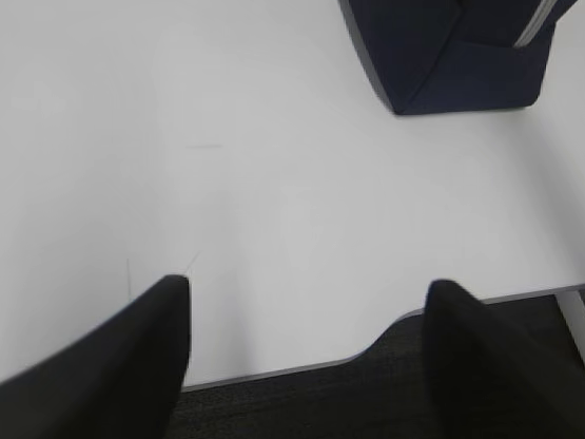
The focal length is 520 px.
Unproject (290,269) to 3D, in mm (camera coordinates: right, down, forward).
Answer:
(-1, 36, 372)

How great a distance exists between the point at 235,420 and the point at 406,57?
85.0 cm

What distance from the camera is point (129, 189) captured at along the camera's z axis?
15.37 inches

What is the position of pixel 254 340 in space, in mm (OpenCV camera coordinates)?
(-25, 79, 346)

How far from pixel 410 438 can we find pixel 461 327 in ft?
3.528

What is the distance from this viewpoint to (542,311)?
47.32 inches

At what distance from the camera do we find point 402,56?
1.400 ft

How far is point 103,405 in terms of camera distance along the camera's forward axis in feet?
0.240

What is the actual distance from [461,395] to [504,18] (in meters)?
0.330

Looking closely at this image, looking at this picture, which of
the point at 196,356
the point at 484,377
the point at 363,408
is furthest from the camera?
the point at 363,408

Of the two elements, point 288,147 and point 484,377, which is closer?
point 484,377

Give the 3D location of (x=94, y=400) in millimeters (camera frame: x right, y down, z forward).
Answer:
(-26, 24, 70)

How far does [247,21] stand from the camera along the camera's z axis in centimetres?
48.6

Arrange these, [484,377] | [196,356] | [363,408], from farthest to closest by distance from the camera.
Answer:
[363,408], [196,356], [484,377]

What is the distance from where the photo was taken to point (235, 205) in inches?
15.44

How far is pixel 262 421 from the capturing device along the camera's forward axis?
105.7cm

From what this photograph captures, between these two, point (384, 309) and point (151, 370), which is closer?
point (151, 370)

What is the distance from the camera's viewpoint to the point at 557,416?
0.067 meters

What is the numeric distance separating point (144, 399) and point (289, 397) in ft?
3.424

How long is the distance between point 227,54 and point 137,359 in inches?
16.37

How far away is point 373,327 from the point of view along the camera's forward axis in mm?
357

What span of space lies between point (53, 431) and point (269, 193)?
1.125 ft

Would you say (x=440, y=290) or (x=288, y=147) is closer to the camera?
(x=440, y=290)
